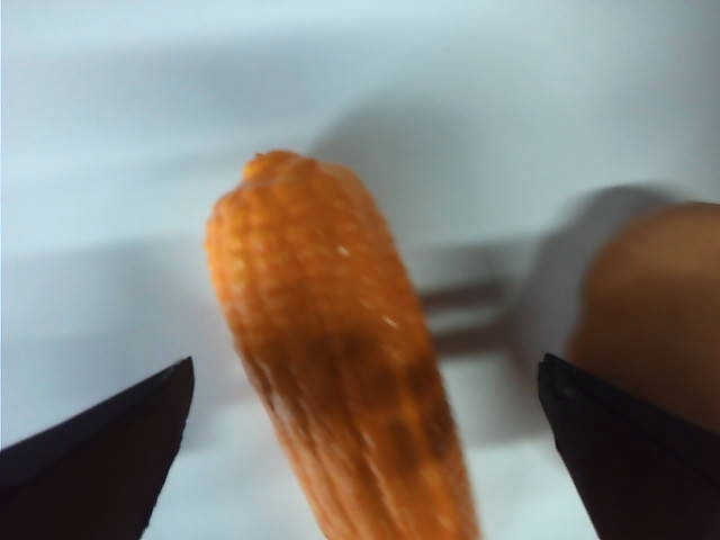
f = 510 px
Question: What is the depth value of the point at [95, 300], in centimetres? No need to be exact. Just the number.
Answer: 16

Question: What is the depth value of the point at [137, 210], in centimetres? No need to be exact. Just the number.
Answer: 17

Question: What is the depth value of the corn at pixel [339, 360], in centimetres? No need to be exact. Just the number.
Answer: 11

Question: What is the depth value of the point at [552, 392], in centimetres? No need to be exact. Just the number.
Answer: 12

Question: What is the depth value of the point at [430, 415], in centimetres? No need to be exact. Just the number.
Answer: 12

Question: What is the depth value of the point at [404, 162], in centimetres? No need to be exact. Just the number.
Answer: 17

